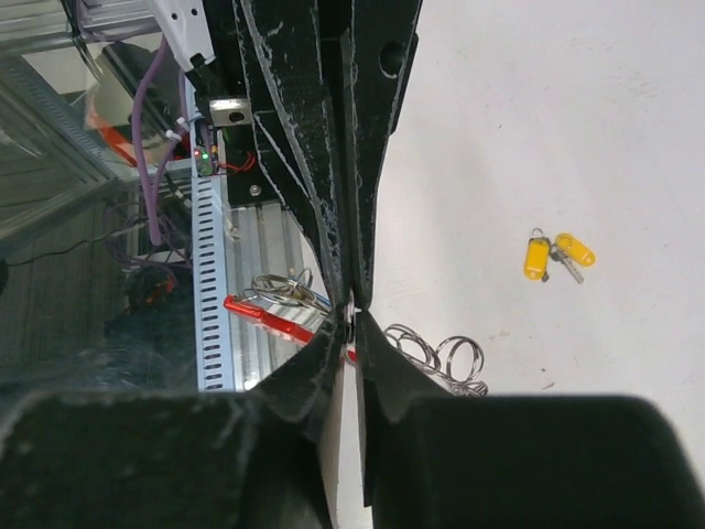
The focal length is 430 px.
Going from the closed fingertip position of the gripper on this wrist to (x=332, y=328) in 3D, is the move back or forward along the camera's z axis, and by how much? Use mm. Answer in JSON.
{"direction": "back", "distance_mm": 26}

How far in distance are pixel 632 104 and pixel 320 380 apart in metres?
0.64

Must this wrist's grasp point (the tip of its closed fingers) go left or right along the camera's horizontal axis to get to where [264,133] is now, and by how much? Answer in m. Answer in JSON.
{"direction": "left", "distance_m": 0.033}

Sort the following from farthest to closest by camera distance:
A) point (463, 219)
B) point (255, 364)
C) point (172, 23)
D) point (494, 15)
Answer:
point (494, 15) → point (463, 219) → point (255, 364) → point (172, 23)

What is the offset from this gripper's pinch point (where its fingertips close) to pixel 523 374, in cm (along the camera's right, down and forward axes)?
(17.7, 9.3, 29.2)

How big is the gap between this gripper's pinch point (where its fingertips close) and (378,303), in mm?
326

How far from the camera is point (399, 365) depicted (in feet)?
0.31

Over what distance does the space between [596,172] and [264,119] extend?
0.49 meters

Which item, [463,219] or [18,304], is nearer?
[463,219]

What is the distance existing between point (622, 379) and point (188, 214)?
0.53 metres

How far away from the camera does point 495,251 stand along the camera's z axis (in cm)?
48.9

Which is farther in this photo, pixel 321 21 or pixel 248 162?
pixel 248 162

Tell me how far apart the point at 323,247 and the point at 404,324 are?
335 mm

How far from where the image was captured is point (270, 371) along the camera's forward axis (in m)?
0.46

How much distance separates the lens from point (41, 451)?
31 mm

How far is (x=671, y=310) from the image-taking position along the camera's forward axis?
0.46 meters

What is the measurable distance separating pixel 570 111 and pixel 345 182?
1.731 feet

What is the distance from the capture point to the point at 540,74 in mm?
572

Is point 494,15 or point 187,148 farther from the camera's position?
point 494,15

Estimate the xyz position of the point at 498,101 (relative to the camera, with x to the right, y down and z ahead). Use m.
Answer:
(0.189, -0.217, 0.559)

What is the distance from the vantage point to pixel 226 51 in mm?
416

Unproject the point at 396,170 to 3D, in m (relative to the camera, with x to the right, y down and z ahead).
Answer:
(0.052, -0.120, 0.531)

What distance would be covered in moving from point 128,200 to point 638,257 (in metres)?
1.05

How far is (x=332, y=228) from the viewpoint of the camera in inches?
5.32

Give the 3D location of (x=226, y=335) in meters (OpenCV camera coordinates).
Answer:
(-0.141, 0.075, 0.471)

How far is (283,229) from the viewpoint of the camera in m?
0.51

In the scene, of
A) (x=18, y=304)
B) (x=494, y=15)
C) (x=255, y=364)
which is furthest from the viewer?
(x=18, y=304)
